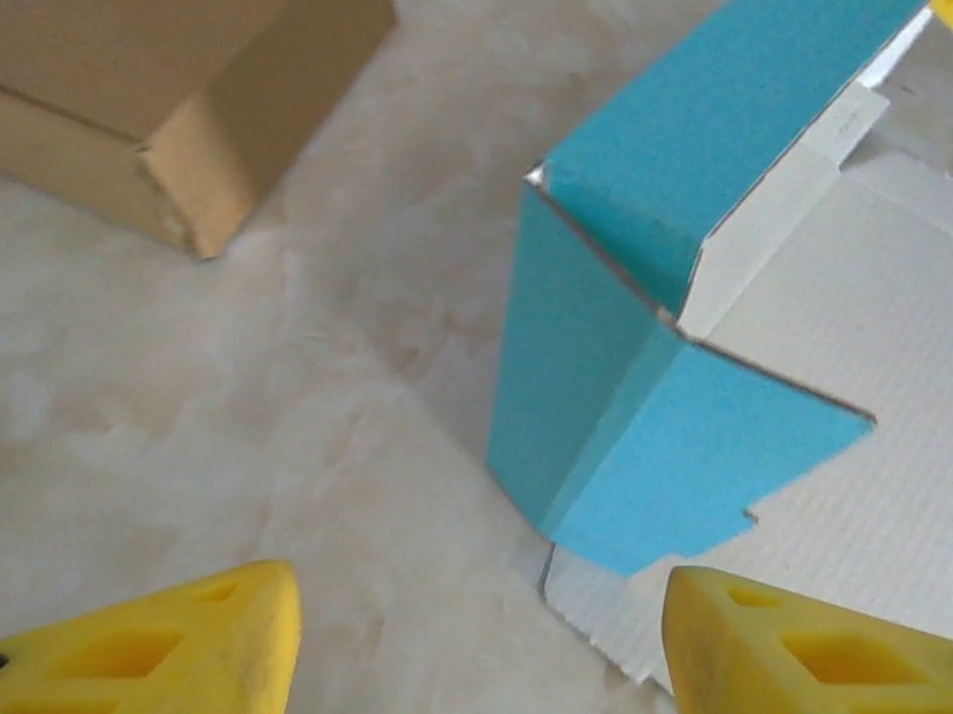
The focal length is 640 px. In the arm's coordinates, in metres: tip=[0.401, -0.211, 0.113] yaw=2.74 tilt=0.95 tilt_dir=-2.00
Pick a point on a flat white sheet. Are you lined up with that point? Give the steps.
Flat white sheet: at (892, 459)
Where the gripper would land if lowered vertically: (467, 648)
Error right in the picture: about 0.140 m
Error up in the picture: about 0.058 m
Picture right, in the arm's axes = (cos(yaw), sin(yaw)) = (cos(2.74), sin(2.74)) = (-0.920, 0.391)
Picture up, in the arm's axes = (-sin(yaw), cos(yaw)) = (-0.391, -0.920)
Move = error right * picture right + error up * picture up = 0.140 * (-0.920, 0.391) + 0.058 * (-0.391, -0.920) = (-0.151, 0.001) m
Goal = tip + move = (0.401, -0.211) + (-0.151, 0.001) = (0.250, -0.210) m
Length of the move = sqrt((-0.151)^2 + 0.001^2) = 0.151 m
Lined up (within 0.02 m)? 0.151 >= 0.02, so no
